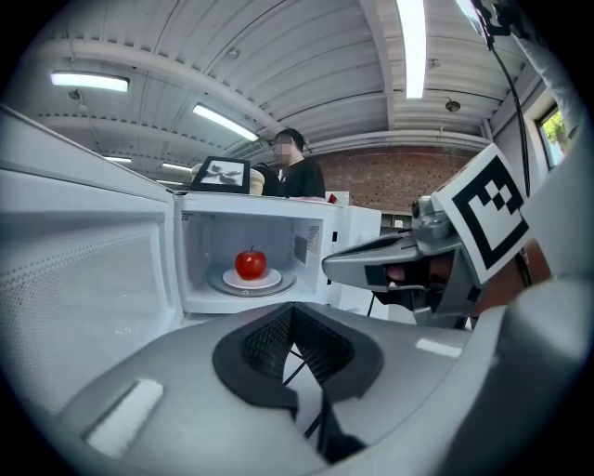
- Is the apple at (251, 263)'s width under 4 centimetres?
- No.
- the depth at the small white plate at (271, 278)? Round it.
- Around 35 centimetres.
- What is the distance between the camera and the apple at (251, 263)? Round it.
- Around 32 centimetres.
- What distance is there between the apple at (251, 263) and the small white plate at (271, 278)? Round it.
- Around 7 centimetres.
